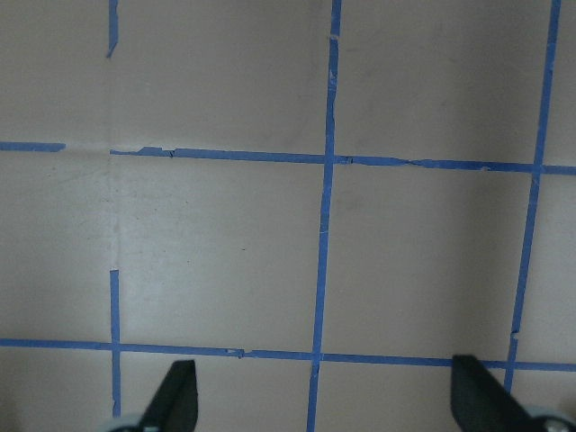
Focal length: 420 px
What distance is the surface at (69, 209) from the camera at?
18.9 inches.
distance camera the surface at (475, 378)
5.0 inches.
Let me know the depth of the surface at (508, 212).
18.9 inches.
Give the depth of the surface at (552, 363) relative to the camera.
20.1 inches.
